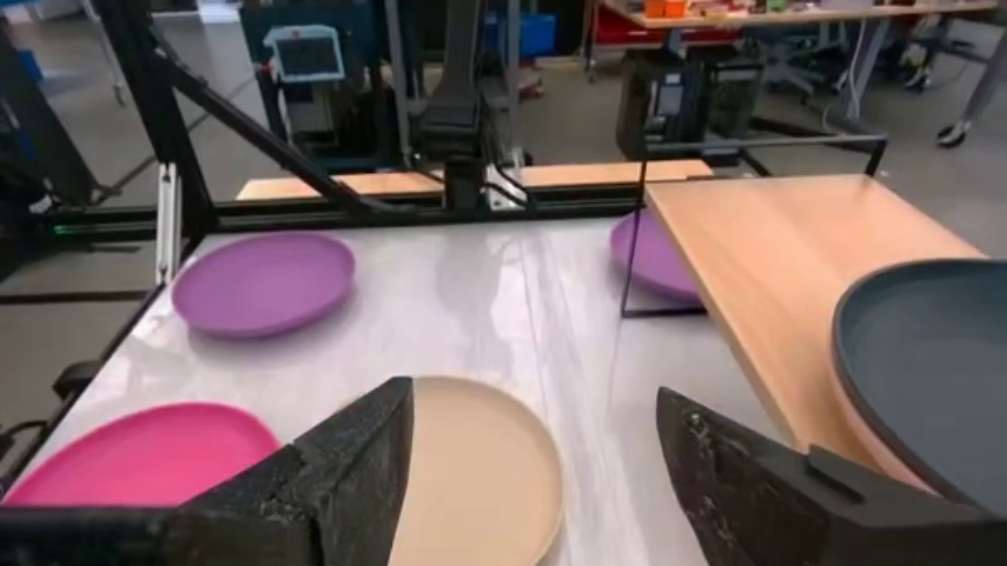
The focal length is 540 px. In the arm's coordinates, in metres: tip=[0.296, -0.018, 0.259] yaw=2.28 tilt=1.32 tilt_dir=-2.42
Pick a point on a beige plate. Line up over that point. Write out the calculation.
Beige plate: at (473, 485)
Where the gripper would land: below the image
Offset right in the image ≈ -0.026 m
Offset up in the image ≈ 0.170 m
Image right, in the arm's axes = (cos(yaw), sin(yaw)) = (cos(2.28), sin(2.28)) = (-0.651, 0.759)
Image up, in the arm's axes = (-sin(yaw), cos(yaw)) = (-0.759, -0.651)
Move = offset right × image right + offset up × image up = -0.026 × (-0.651, 0.759) + 0.170 × (-0.759, -0.651) = (-0.112, -0.130) m
New position = tip + move = (0.296, -0.018) + (-0.112, -0.130) = (0.184, -0.148) m
Length of the move = √((-0.112)² + (-0.130)²) = 0.172 m
Already lined up (within 0.02 m)? 0.172 ≥ 0.02, so no
